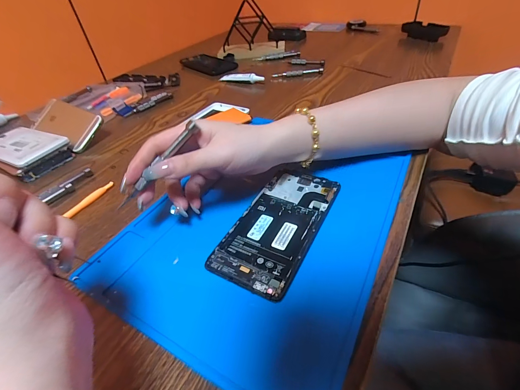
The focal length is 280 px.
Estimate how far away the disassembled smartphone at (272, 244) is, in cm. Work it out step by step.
Edges: (303, 173), (242, 288)
True size parallel to the image plane ≈ 12.4 cm
Size in pixels = √((303 - 242)² + (288 - 173)²) = 130 px
Distance from the camera = focal length × true size / size in pixels = 280 × 12.4 / 130 = 26.7 cm
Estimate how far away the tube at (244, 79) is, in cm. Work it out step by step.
Edges: (219, 78), (264, 78)
True size parallel to the image plane ≈ 9.4 cm
Size in pixels = 264 - 219 = 45 px
Distance from the camera = focal length × true size / size in pixels = 280 × 9.4 / 45 = 58.5 cm
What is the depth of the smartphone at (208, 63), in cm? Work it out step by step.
Edges: (181, 59), (235, 69)
True size parallel to the image plane ≈ 13.6 cm
Size in pixels = √((235 - 181)² + (69 - 59)²) = 55 px
Distance from the camera = focal length × true size / size in pixels = 280 × 13.6 / 55 = 69.2 cm
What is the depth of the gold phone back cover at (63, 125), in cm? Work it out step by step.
Edges: (43, 109), (92, 137)
True size parallel to the image plane ≈ 9.1 cm
Size in pixels = √((92 - 43)² + (137 - 109)²) = 56 px
Distance from the camera = focal length × true size / size in pixels = 280 × 9.1 / 56 = 45.5 cm
